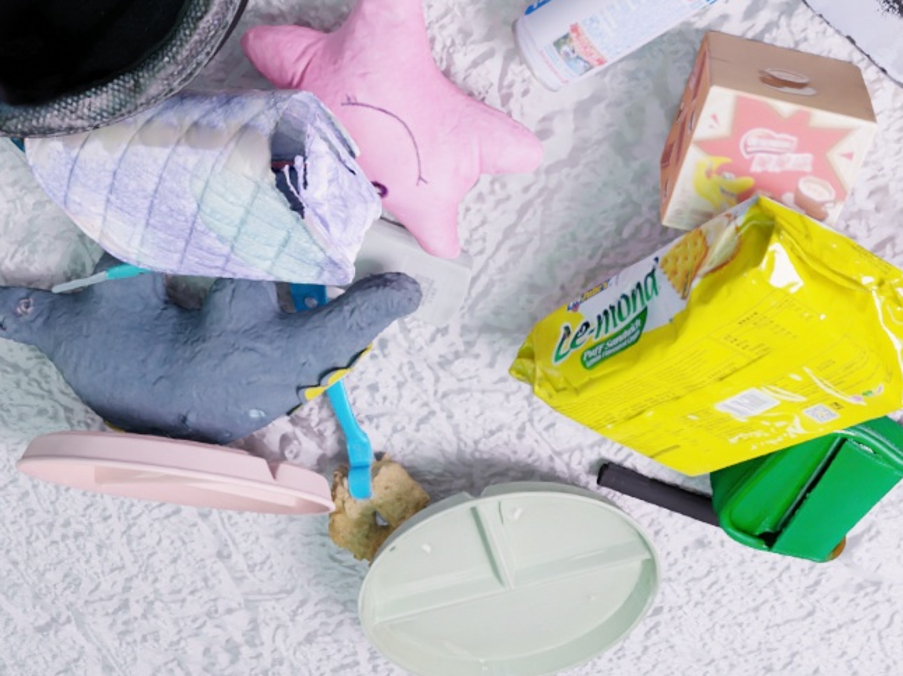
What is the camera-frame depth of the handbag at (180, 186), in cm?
76.2
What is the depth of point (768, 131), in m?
0.70
